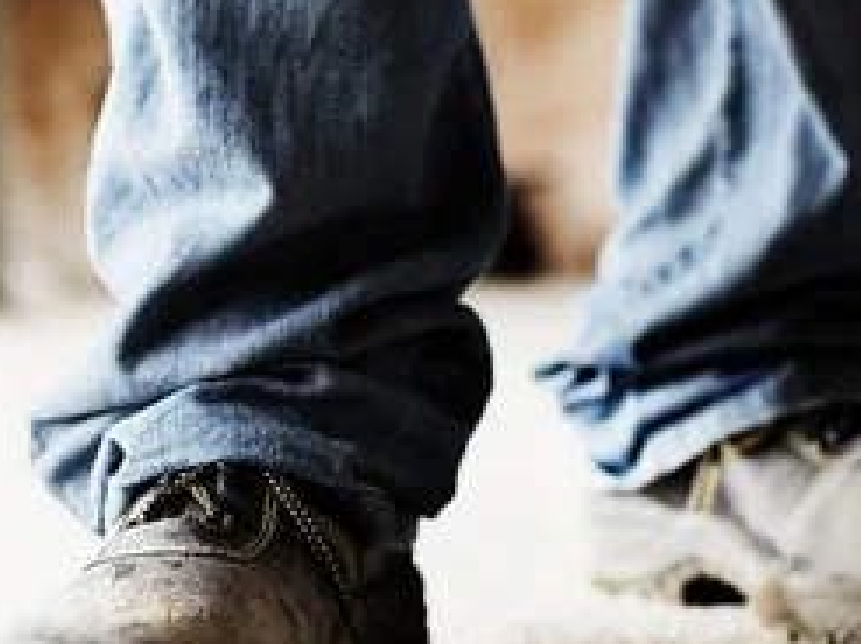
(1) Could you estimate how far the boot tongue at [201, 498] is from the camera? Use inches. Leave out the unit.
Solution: 53.4
